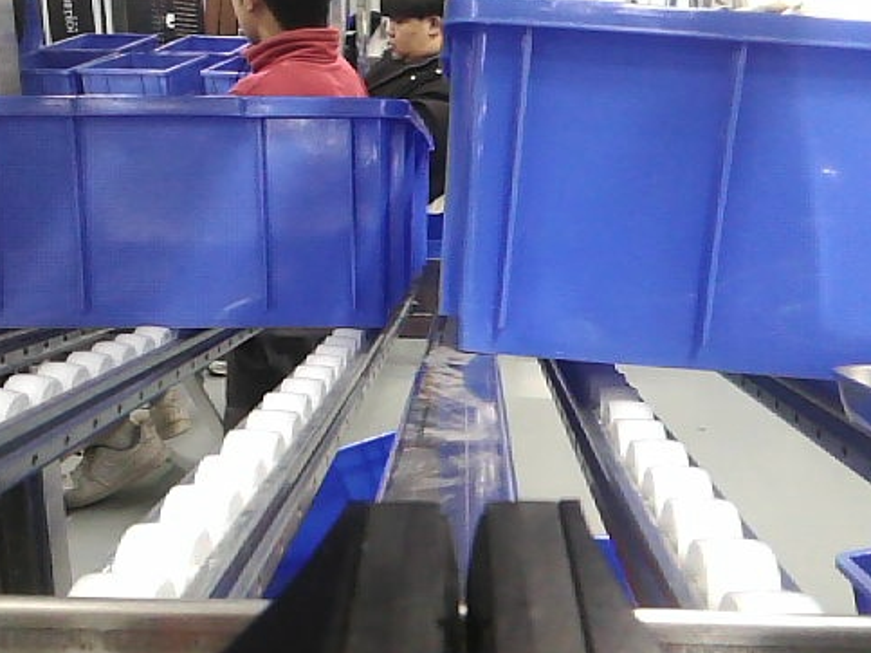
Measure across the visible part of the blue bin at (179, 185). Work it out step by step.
Real span ≈ 17.1 cm
Endpoints: (179, 324), (180, 97)
Span in pixels = √((180 - 179)² + (324 - 97)²) = 227 px
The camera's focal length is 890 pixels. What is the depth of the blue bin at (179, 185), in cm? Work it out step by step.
Distance from the camera = focal length · real span / span in pixels = 890 · 17.1 / 227 = 67.0 cm
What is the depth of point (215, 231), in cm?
67.7
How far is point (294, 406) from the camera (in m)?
0.47
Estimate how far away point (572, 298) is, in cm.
45.6
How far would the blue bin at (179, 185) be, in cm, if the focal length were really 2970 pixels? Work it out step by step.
Distance from the camera = focal length · real span / span in pixels = 2970 · 17.1 / 227 = 223.7 cm
